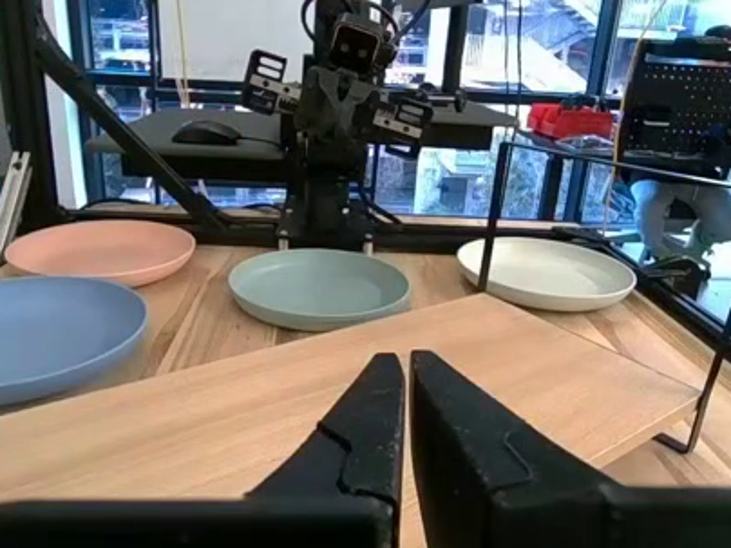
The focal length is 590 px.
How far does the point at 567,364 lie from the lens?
0.42 meters

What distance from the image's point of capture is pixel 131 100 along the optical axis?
3.38 m

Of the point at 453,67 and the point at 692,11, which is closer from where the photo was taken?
the point at 453,67

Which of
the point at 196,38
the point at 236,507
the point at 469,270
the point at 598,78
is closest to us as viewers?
the point at 236,507

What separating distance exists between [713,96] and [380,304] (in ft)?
7.55

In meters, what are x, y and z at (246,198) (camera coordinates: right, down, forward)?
(-0.217, -0.138, 1.066)

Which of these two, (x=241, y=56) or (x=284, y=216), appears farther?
(x=241, y=56)

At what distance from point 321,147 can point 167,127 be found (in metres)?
0.60

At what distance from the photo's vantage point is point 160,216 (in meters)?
0.77

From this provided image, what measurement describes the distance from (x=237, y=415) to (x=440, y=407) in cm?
26.9

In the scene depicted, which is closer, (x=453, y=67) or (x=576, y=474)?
(x=576, y=474)

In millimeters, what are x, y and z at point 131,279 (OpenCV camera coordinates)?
(-239, 6, 590)

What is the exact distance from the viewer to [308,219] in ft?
2.48

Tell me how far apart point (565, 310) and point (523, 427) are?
55.8 cm

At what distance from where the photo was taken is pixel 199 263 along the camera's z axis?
685mm

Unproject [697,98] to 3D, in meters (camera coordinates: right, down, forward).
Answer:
(1.302, -0.689, 2.330)

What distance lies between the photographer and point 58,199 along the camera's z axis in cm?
72.6

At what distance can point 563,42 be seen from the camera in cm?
342.4

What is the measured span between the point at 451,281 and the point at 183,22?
9.548 feet

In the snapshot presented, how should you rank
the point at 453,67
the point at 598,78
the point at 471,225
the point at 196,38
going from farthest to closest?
the point at 598,78 > the point at 196,38 > the point at 453,67 > the point at 471,225

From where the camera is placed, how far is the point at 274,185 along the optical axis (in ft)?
3.46

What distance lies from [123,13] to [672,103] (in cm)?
284.3

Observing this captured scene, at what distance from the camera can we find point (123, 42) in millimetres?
3306
